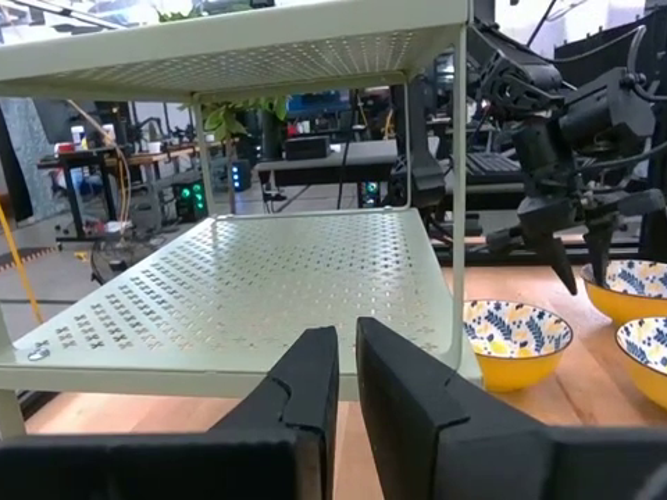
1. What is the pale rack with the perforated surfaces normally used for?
It is normally used for storing or organising items on its shelves.
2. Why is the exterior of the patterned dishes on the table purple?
Their exterior is yellow, not purple.
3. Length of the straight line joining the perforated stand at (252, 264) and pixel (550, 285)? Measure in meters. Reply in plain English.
Just about 0.494 m.
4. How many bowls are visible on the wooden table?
Three bowls.
